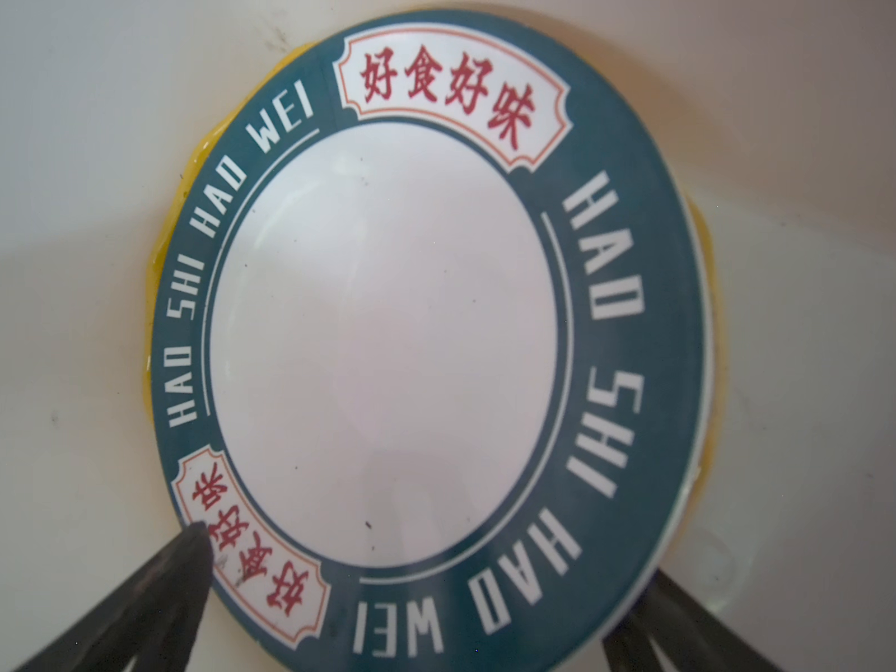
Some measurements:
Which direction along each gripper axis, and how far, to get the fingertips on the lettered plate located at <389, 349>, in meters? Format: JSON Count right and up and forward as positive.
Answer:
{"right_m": 0.000, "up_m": 0.027, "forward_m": 0.044}
